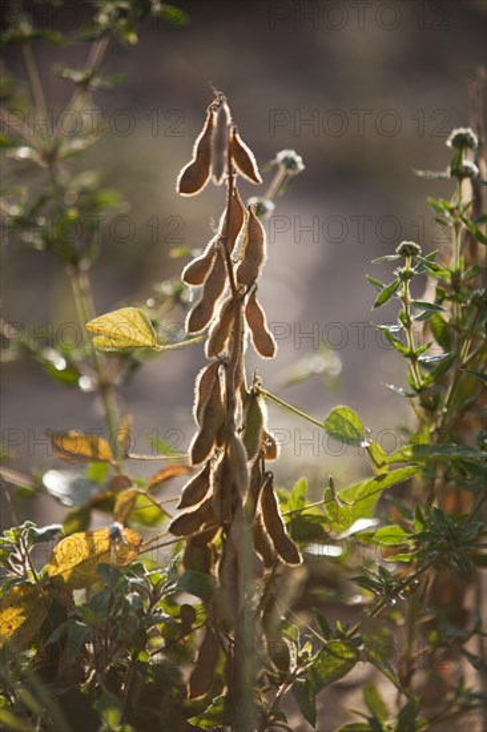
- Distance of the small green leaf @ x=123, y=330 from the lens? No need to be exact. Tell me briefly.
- The camera is separated from the small green leaf @ x=123, y=330 by 785 millimeters.
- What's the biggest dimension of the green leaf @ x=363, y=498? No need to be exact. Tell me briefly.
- Measured along its longest side, the green leaf @ x=363, y=498 is about 56 millimeters.
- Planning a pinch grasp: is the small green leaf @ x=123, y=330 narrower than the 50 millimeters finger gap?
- yes
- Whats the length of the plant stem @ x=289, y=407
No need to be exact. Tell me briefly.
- The maximum extent of the plant stem @ x=289, y=407 is roughly 41 millimeters.
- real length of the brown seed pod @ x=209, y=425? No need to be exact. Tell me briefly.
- The real-world length of the brown seed pod @ x=209, y=425 comes to approximately 47 millimeters.
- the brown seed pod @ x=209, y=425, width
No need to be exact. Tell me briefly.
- A gripper closing on the brown seed pod @ x=209, y=425 needs an opening of about 10 millimeters.
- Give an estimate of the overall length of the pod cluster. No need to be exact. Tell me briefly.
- At its longest, the pod cluster measures roughly 304 millimeters.
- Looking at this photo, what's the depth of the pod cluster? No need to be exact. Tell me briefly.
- Seen from the camera, the pod cluster lies at a depth of 752 millimeters.
